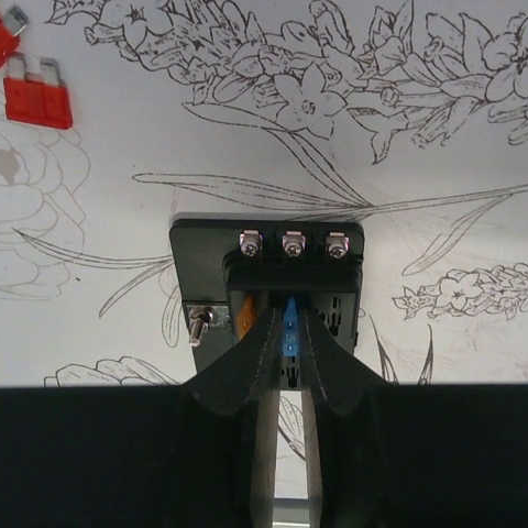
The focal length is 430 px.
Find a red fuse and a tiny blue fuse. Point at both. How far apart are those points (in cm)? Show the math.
Red fuse: at (35, 99), depth ≈ 13.1 cm
Tiny blue fuse: at (289, 343), depth ≈ 15.3 cm
Gap in the image plane ≈ 11.1 cm
Depth gap = 15.3 - 13.1 = 2.2 cm
Straight-line distance = √(gap in the image plane² + depth gap²) = √(11.1² + 2.2²) = 11.3 cm
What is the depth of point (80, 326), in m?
0.193
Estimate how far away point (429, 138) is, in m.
0.136
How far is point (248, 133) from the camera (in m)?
0.138
